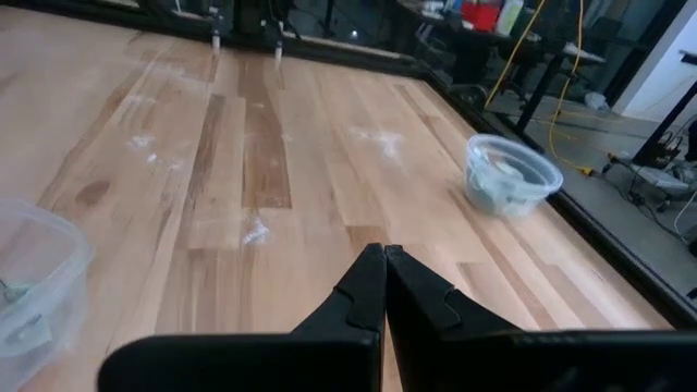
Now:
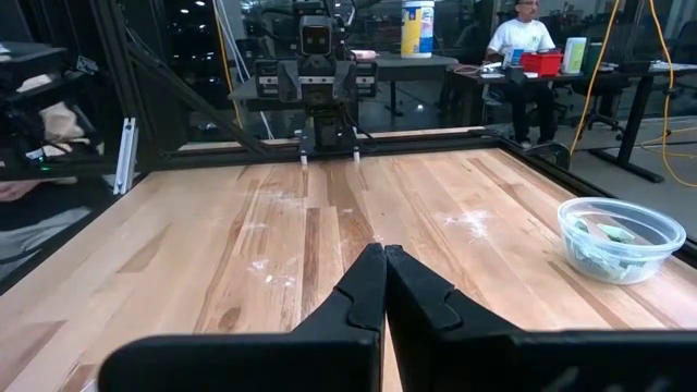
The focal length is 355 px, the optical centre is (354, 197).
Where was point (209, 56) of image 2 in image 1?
out of view
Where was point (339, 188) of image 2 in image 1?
[252, 82]
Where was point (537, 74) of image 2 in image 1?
[472, 26]
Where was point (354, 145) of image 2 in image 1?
[278, 39]
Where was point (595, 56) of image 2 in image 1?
[525, 22]
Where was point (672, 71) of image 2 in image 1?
[578, 57]
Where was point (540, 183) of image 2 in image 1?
[455, 121]
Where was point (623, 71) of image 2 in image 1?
[543, 45]
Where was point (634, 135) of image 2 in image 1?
[533, 108]
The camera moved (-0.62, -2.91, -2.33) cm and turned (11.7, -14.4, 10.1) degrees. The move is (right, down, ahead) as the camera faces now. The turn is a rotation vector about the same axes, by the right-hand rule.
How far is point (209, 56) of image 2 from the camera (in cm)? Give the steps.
Same point in image 1: out of view, so can't triangulate
Depth by eye ≈ 328.2 cm
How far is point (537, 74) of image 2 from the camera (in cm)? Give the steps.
Same point in image 1: (472, 26)
Lens distortion: small
Corrected for the turn = (472, 26) rotated by (-11.7, 14.4, -10.1) degrees = (539, 69)
Parallax in y = 69 - 74 = -5 px, too small to triangulate
Depth by eye ≈ 224.8 cm
